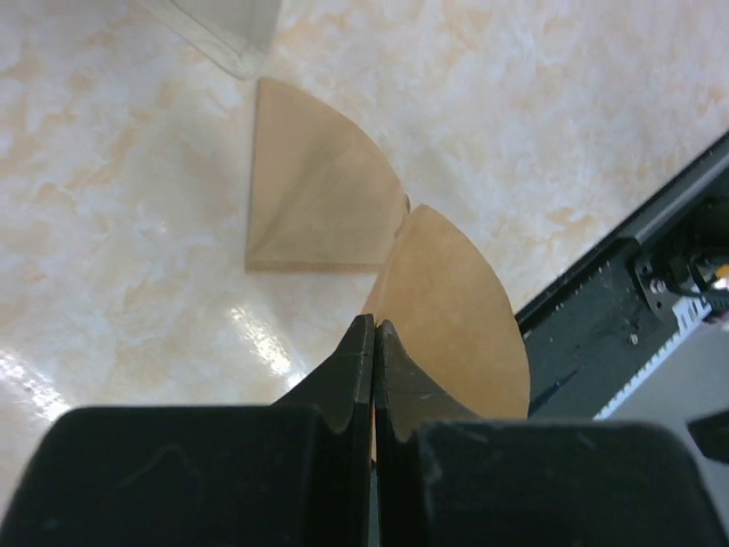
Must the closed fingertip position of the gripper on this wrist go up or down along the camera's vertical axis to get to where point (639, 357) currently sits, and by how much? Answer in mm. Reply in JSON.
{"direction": "down", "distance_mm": 58}

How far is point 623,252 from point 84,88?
0.42m

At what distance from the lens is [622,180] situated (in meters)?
0.39

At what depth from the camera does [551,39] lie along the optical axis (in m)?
0.34

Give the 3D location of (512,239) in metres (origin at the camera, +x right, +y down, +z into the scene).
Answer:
(0.111, -0.027, 0.350)

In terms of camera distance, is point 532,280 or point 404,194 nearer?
point 404,194

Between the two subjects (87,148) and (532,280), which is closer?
(87,148)

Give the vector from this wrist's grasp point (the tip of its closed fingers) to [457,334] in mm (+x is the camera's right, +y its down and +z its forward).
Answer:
(29, 2, 7)

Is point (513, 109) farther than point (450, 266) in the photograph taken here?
Yes

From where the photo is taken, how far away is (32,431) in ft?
0.81

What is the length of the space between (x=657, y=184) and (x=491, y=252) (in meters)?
0.19

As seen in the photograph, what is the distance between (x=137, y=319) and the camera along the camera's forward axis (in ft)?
0.85

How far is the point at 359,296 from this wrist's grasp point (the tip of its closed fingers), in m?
0.16

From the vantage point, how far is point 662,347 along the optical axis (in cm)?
42.2

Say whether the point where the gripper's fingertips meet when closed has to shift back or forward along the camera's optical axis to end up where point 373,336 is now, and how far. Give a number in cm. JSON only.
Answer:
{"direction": "back", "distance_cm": 2.5}

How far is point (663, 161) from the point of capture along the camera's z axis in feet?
1.31

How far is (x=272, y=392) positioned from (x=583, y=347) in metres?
0.27

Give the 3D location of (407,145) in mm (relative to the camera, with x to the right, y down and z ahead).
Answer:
(25, -89, 306)

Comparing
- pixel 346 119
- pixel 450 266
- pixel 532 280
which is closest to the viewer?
pixel 450 266

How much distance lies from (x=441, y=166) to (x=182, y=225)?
0.18m

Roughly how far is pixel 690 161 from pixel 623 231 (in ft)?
0.34

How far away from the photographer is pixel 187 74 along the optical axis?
251mm

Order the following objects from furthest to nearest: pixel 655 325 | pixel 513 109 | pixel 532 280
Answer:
pixel 655 325 → pixel 532 280 → pixel 513 109

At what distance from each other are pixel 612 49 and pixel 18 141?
1.378 feet

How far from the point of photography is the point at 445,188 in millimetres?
322

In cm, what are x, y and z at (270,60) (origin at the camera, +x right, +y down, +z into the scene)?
(-6.0, -12.8, 26.6)

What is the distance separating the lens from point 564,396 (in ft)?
1.26
